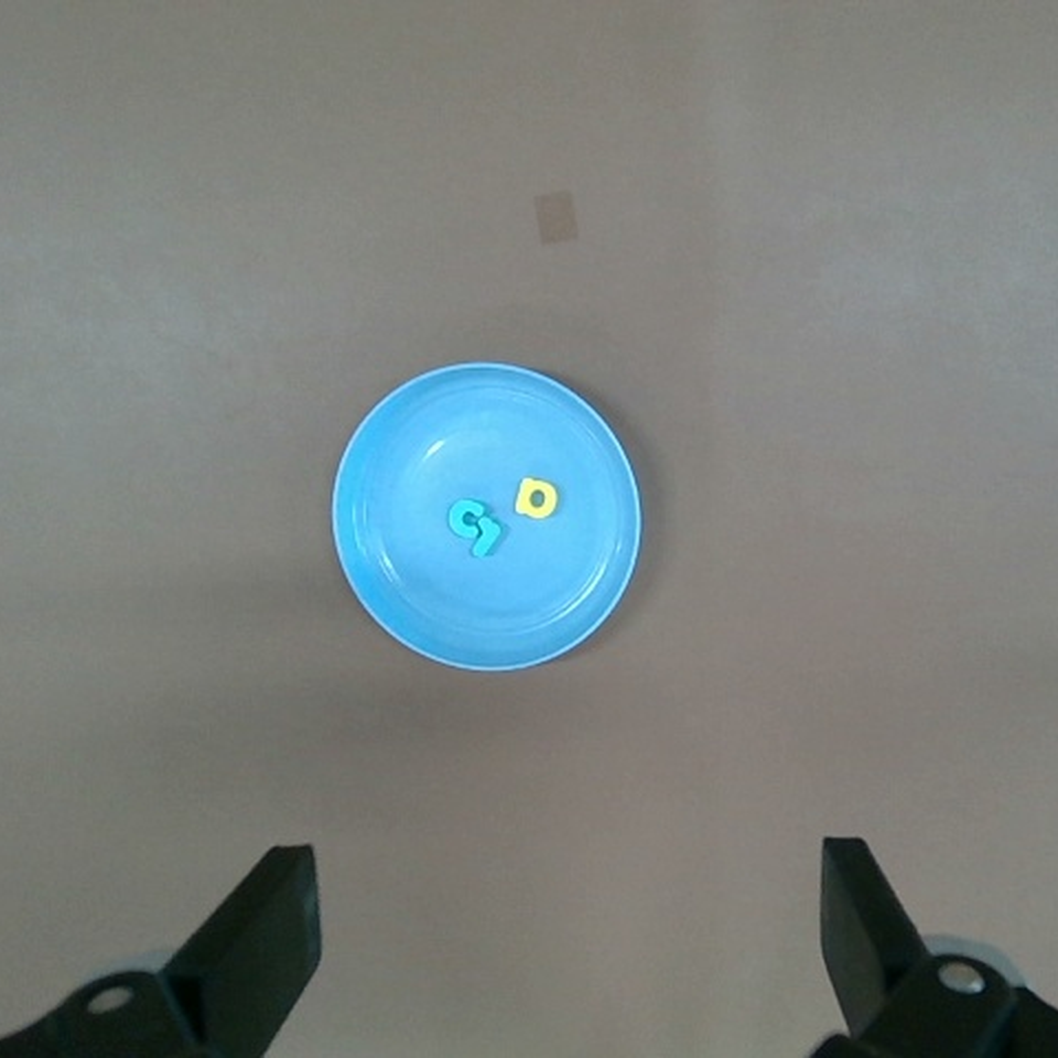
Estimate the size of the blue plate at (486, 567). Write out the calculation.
Actual span ≈ 19.7 cm
Edges: (333, 516), (640, 516)
Apparent span = 640 - 333 = 307 px
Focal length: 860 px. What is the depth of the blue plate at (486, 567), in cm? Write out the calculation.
Depth = focal length · actual span / apparent span = 860 · 19.7 / 307 = 55.2 cm
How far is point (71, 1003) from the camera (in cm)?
10.3
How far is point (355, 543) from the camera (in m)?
0.556
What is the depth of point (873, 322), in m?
0.541
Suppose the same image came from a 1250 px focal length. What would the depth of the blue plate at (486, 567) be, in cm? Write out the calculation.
Depth = focal length · actual span / apparent span = 1250 · 19.7 / 307 = 80.2 cm
